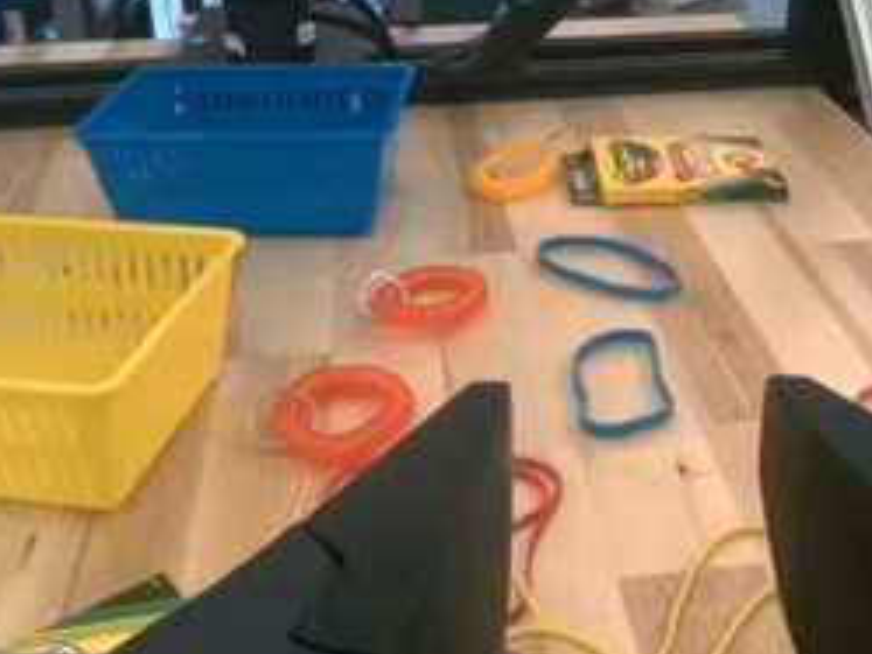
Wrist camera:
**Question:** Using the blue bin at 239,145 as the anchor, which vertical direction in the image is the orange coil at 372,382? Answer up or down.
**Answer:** Down

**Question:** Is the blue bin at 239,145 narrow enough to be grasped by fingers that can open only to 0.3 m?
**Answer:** Yep

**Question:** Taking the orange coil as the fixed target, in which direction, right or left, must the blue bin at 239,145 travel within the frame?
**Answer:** Right

